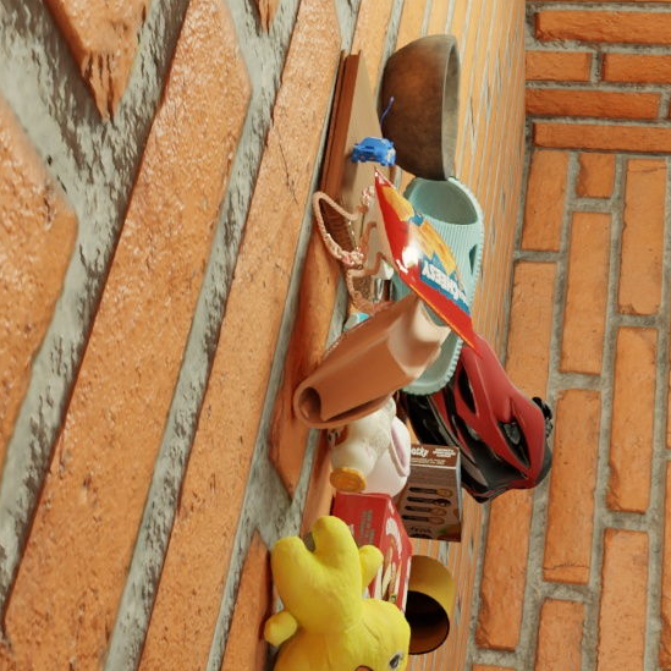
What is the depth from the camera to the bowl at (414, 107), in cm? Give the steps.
Edges: (425, 36), (425, 178)
Actual size across the view ≈ 16.2 cm
Size in pixels = 178 - 36 = 142 px
Focal length ≈ 1120 px
Distance from the camera = focal length × actual size / size in pixels = 1120 × 16.2 / 142 = 127.8 cm
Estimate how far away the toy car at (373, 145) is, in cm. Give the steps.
Edges: (390, 96), (379, 165)
Actual size across the view ≈ 6.3 cm
Size in pixels = √((390 - 379)² + (165 - 96)²) = 70 px
Distance from the camera = focal length × actual size / size in pixels = 1120 × 6.3 / 70 = 100.8 cm
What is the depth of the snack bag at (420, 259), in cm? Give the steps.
Edges: (374, 182), (477, 345)
Actual size across the view ≈ 16.8 cm
Size in pixels = √((477 - 374)² + (345 - 182)²) = 193 px
Distance from the camera = focal length × actual size / size in pixels = 1120 × 16.8 / 193 = 97.5 cm
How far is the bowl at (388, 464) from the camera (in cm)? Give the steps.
Edges: (402, 421), (368, 494)
Actual size across the view ≈ 9.2 cm
Size in pixels = √((402 - 368)² + (494 - 421)²) = 81 px
Distance from the camera = focal length × actual size / size in pixels = 1120 × 9.2 / 81 = 127.2 cm
